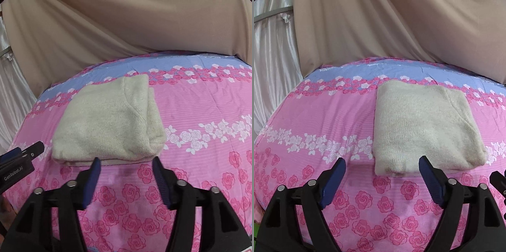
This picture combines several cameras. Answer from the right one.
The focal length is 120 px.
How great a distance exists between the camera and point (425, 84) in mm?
417

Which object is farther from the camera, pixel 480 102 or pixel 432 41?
pixel 432 41

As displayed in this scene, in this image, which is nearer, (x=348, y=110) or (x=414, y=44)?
(x=348, y=110)

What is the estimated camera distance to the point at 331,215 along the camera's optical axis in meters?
0.166

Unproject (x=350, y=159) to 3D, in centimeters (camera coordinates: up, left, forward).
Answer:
(-7.2, 6.3, 24.3)

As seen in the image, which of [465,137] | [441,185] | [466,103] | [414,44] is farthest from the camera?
[414,44]

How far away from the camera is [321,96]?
39.9 cm

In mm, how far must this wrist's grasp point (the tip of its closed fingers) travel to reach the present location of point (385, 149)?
58

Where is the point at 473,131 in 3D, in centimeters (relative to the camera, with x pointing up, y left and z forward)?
(-1.1, -20.0, 19.7)

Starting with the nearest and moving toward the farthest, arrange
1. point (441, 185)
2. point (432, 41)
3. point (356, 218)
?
1. point (441, 185)
2. point (356, 218)
3. point (432, 41)

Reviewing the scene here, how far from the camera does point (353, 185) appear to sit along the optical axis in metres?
0.208

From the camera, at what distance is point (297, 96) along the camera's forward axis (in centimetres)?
42.5

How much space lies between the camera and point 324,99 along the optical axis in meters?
0.382

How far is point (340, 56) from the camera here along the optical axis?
1.917 feet

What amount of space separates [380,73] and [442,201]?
19.70 inches

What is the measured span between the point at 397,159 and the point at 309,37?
26.78 inches

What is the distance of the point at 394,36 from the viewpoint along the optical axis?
1.557 feet

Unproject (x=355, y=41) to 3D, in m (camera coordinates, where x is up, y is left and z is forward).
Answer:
(0.451, 0.133, 0.509)

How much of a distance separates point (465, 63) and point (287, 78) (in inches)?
37.58

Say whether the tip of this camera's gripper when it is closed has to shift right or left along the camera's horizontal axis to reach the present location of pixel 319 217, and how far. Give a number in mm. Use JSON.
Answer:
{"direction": "left", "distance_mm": 32}

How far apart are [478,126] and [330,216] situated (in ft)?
1.497

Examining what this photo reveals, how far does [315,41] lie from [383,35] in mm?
368

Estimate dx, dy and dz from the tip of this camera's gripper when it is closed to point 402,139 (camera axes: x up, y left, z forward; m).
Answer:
(0.013, -0.035, 0.060)

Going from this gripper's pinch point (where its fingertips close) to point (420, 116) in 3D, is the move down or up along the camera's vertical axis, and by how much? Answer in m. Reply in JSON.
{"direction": "up", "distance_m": 0.053}

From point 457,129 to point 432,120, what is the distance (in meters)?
0.059

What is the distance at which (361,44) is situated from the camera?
53.4 centimetres

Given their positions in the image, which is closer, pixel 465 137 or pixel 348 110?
pixel 465 137
